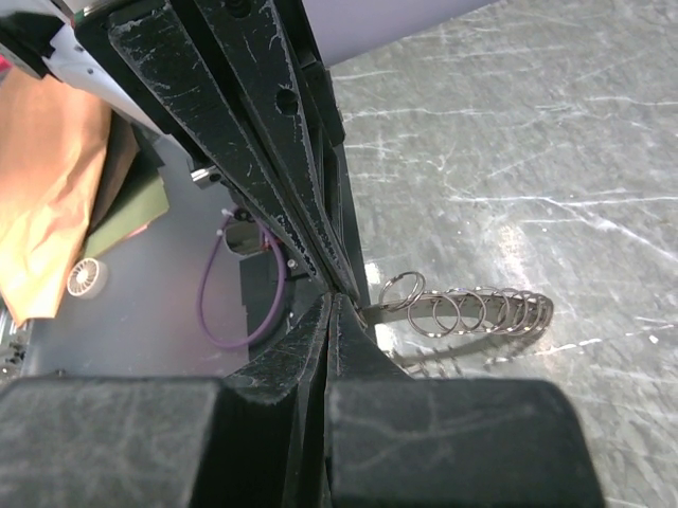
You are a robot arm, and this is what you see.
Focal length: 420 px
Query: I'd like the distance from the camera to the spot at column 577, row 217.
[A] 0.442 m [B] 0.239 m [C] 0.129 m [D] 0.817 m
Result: [A]
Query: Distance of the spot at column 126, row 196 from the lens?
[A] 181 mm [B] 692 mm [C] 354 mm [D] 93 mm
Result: [B]
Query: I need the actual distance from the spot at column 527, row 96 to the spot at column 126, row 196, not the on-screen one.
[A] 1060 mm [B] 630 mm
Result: [B]
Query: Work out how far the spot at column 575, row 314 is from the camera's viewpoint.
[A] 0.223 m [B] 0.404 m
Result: [B]
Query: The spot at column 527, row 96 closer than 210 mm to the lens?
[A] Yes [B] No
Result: [B]
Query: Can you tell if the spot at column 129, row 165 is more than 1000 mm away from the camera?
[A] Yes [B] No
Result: [B]
